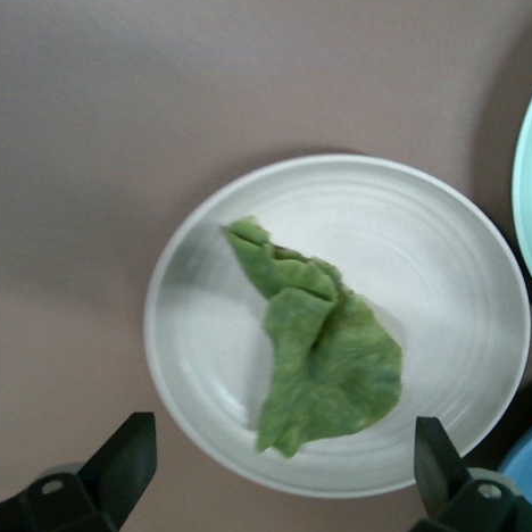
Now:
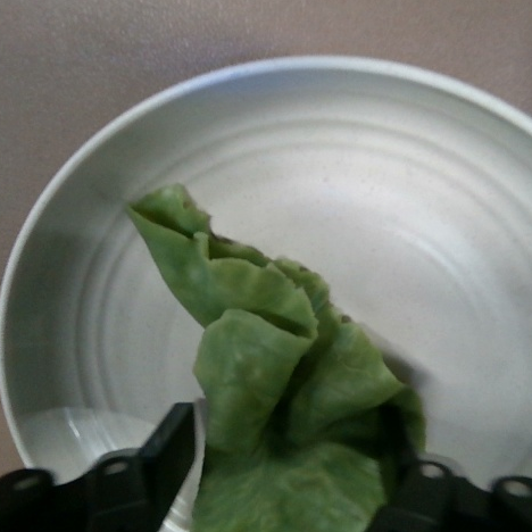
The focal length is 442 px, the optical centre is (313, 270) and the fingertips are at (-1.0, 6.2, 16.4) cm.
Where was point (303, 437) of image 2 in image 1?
[327, 363]
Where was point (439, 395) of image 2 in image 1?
[408, 336]
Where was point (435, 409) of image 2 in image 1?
[406, 345]
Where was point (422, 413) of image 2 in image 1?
[399, 347]
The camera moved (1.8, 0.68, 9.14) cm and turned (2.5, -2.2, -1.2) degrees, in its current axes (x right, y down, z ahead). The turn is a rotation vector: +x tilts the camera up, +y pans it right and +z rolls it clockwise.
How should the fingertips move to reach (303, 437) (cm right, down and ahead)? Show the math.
In image 1: (327, 363)
Lens distortion: small
Without the rotation = (327, 363) rotated by (-2.5, 2.2, 1.2) degrees = (342, 384)
Shift in y = 384 − 437 = -53 px
Pixels from centre = 384 − 270 = 114 px
Depth = (focal length × move down − pixels from centre × move ahead) / shift = (442 × 0.68 − 114 × 9.14) / (-53) = (300.56 − 1041.96) / (-53) = -741.4 / (-53) = 14.0 cm
Right of the camera = (x − centre x) × depth / focal length = (303 − 313) × 14.0 / 442 = -0.3 cm
Down from the camera = (y − centre y) × depth / focal length = (437 − 270) × 14.0 / 442 = 5.3 cm
Offset = (right, down, depth) − fingertips = (-0.3, 5.3, 14.0) − (-1.0, 6.2, 16.4) = (0.7, -0.9, -2.4) cm
Is that point where the fingertips would close? maybe
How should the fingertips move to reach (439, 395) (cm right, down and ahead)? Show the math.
In image 1: (408, 336)
Lens distortion: small
Without the rotation = (408, 336) rotated by (-2.5, 2.2, 1.2) degrees = (425, 359)
Shift in y = 359 − 395 = -36 px
Pixels from centre = 359 − 270 = 89 px
Depth = (focal length × move down − pixels from centre × move ahead) / shift = (442 × 0.68 − 89 × 9.14) / (-36) = (300.56 − 813.46) / (-36) = -512.9 / (-36) = 14.2 cm
Right of the camera = (x − centre x) × depth / focal length = (439 − 313) × 14.2 / 442 = 4.0 cm
Down from the camera = (y − centre y) × depth / focal length = (395 − 270) × 14.2 / 442 = 4.0 cm
Offset = (right, down, depth) − fingertips = (4.0, 4.0, 14.2) − (-1.0, 6.2, 16.4) = (5.0, -2.2, -2.2) cm
Is that point where the fingertips would close? no
